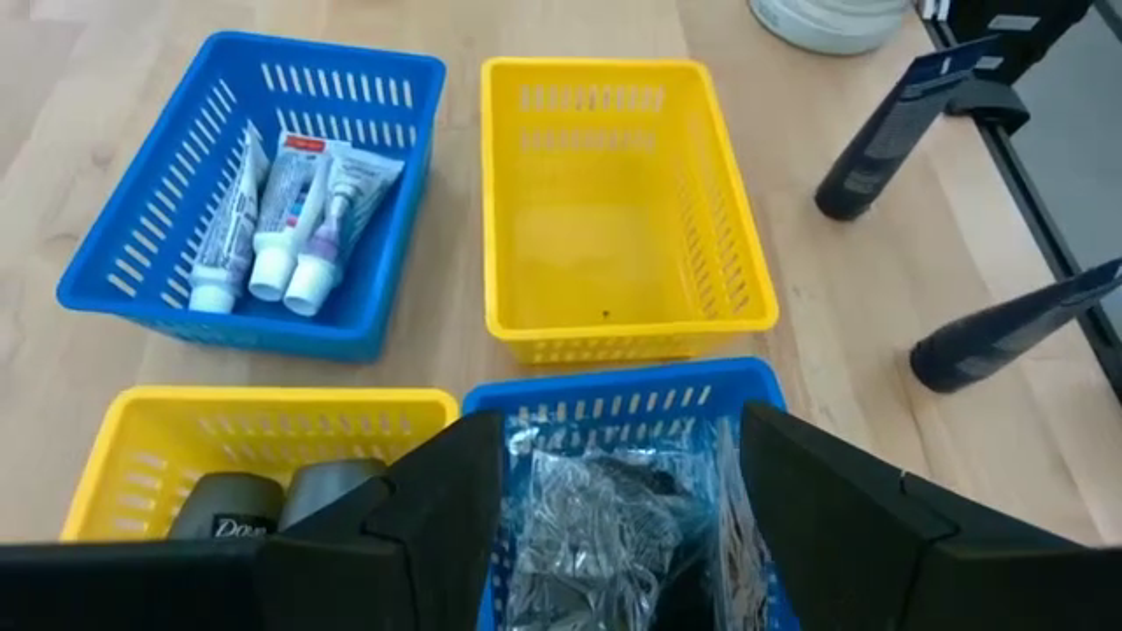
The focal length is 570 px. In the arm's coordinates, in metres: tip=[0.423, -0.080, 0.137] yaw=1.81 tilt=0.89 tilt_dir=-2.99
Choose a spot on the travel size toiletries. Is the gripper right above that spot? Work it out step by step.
Travel size toiletries: pixel (288, 209)
Going straight down, the gripper lands at: (571, 514)
Error right in the image ≈ -0.131 m
Error up in the image ≈ 0.143 m
Image right, in the arm's axes = (cos(yaw), sin(yaw)) = (cos(1.81), sin(1.81)) = (-0.237, 0.972)
Image up, in the arm's axes = (-sin(yaw), cos(yaw)) = (-0.972, -0.237)
Move = error right × image right + error up × image up = -0.131 × (-0.237, 0.972) + 0.143 × (-0.972, -0.237) = (-0.108, -0.161) m
New position = tip + move = (0.423, -0.080) + (-0.108, -0.161) = (0.315, -0.241) m
Length of the move = √((-0.108)² + (-0.161)²) = 0.194 m
Lined up (within 0.02 m)? 0.194 ≥ 0.02, so no
